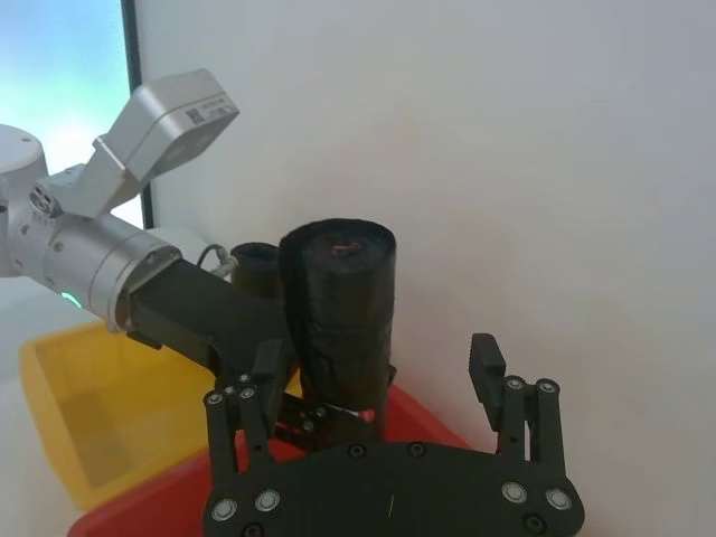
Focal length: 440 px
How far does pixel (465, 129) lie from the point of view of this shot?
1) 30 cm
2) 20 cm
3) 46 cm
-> 1)
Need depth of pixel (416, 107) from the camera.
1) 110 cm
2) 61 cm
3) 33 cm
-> 3)
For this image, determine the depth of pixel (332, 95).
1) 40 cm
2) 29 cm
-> 1)
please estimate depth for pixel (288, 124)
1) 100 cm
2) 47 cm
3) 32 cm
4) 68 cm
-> 2)
